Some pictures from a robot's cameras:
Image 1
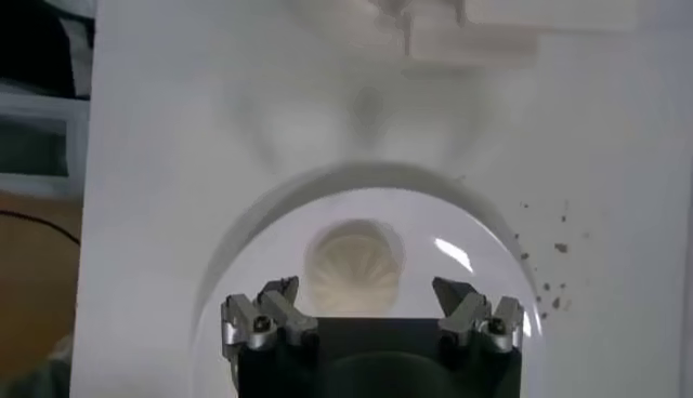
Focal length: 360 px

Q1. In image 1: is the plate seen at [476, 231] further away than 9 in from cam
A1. yes

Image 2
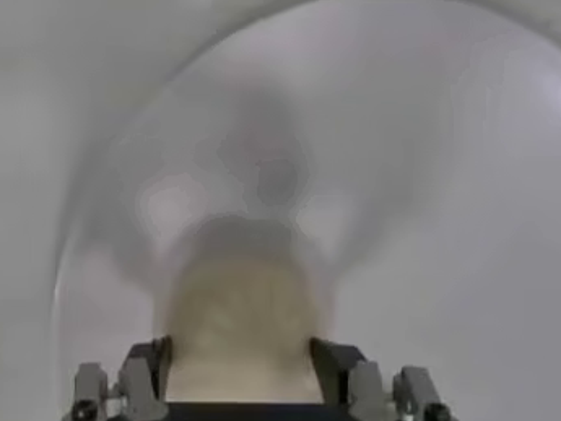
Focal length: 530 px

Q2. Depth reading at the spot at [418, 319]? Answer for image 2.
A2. Roughly 11.2 in from the viewpoint.

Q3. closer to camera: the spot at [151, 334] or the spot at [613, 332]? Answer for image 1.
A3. The spot at [151, 334] is in front.

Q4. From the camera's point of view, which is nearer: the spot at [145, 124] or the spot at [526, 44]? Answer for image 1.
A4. That's the spot at [145, 124].

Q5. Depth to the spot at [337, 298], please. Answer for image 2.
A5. 10.8 in from the camera.

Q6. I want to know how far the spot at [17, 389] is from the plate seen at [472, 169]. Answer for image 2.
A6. It's about 9.9 in.

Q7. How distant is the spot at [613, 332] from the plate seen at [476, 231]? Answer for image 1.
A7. I'd say 8.0 in.

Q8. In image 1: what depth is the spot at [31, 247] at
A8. Around 37.3 in.

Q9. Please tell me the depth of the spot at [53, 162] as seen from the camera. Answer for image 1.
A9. Its depth is about 30.0 in.

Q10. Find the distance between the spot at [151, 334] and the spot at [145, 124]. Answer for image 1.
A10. Looks like 7.1 in.

